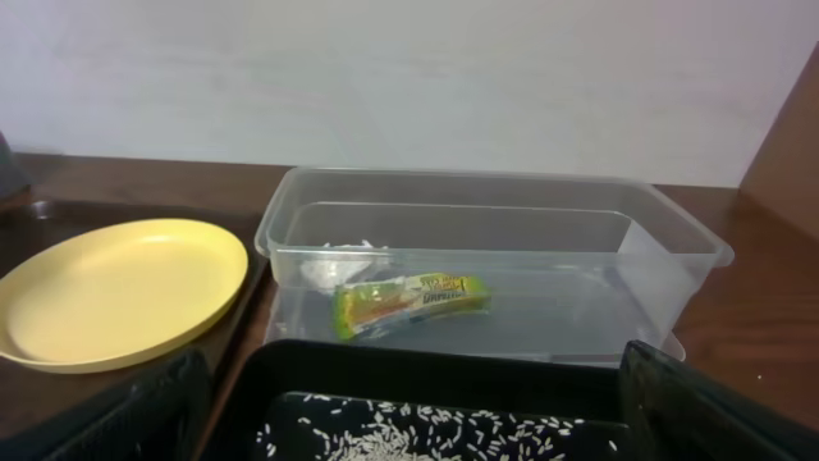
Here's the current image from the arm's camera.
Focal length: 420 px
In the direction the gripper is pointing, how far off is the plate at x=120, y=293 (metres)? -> 0.220 m.
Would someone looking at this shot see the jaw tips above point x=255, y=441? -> Yes.
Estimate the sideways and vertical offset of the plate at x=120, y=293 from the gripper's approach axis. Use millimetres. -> Left: 242 mm, down: 123 mm.
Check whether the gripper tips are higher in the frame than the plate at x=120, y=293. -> No.
